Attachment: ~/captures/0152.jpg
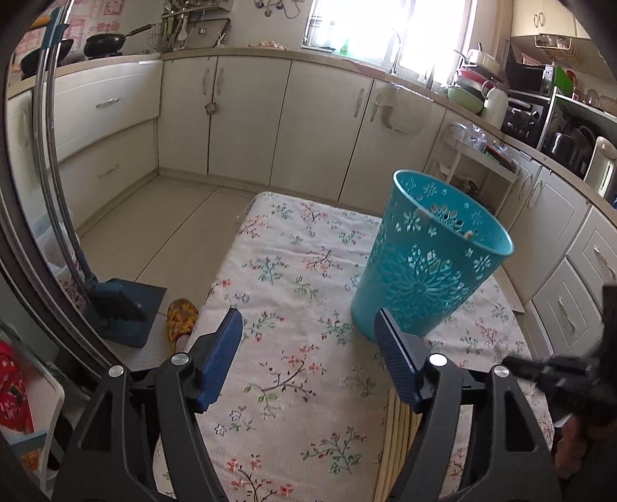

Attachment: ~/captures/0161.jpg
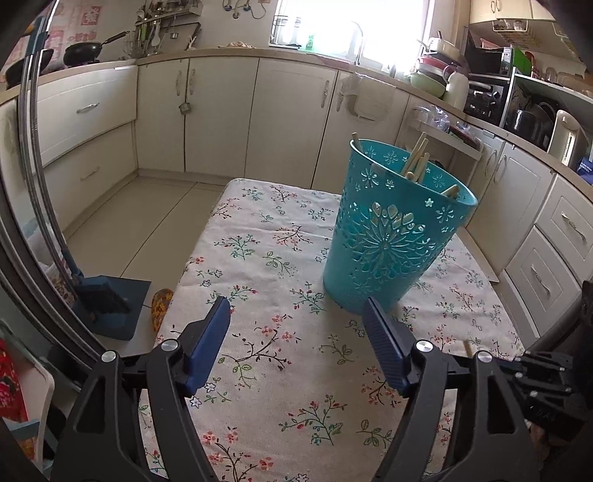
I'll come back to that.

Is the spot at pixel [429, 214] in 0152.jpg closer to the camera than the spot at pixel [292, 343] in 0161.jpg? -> Yes
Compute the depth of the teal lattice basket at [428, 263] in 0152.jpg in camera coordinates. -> Approx. 156 mm
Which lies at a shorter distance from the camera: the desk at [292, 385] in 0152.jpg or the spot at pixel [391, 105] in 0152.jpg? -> The desk at [292, 385] in 0152.jpg
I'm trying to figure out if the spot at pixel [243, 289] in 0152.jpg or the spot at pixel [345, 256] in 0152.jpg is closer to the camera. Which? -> The spot at pixel [243, 289] in 0152.jpg
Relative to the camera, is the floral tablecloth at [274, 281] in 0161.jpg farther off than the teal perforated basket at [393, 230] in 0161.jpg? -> Yes
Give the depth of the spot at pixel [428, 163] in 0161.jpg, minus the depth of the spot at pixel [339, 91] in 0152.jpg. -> -647 mm
